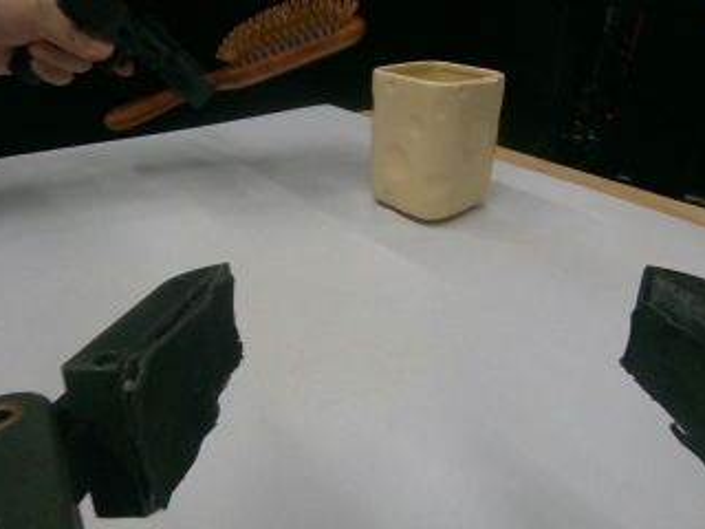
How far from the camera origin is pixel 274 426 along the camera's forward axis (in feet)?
0.71

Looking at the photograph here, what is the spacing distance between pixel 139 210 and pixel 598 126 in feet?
6.33

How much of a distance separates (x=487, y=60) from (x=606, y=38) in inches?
24.56

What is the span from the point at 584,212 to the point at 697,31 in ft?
4.74

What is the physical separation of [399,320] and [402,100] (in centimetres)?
16.9

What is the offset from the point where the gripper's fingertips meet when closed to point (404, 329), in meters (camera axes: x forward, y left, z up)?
(0.161, -0.014, -0.031)

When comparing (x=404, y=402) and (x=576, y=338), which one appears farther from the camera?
(x=576, y=338)

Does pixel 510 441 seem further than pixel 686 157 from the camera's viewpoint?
No

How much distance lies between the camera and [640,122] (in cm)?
175.2

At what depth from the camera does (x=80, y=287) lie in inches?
12.33

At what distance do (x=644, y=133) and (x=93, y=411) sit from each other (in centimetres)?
207.2

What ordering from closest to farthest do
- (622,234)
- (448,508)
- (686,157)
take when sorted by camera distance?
1. (448,508)
2. (622,234)
3. (686,157)

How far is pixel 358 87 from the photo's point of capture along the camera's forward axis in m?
1.48

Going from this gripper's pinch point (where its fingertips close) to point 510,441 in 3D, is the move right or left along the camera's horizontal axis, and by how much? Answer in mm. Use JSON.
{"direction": "right", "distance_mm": 53}

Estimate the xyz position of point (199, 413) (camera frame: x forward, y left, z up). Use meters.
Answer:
(0.081, 0.025, -0.025)

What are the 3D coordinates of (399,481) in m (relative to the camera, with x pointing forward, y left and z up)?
(0.191, -0.019, -0.087)

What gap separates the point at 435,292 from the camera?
0.31 m

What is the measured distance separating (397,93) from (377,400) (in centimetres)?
22.8

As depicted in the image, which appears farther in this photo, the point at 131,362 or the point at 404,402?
the point at 404,402

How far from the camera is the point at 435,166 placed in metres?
0.35

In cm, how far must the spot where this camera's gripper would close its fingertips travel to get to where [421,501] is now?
11.2

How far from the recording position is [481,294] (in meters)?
0.30

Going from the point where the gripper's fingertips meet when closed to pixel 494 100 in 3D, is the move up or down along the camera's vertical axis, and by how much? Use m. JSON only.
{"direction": "up", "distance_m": 0.131}

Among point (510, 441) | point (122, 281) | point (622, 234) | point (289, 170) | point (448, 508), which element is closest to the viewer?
point (448, 508)

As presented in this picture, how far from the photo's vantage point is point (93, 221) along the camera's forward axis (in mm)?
395

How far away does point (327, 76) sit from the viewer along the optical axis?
140.8 centimetres

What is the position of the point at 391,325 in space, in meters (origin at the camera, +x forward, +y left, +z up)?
(0.277, -0.023, -0.035)
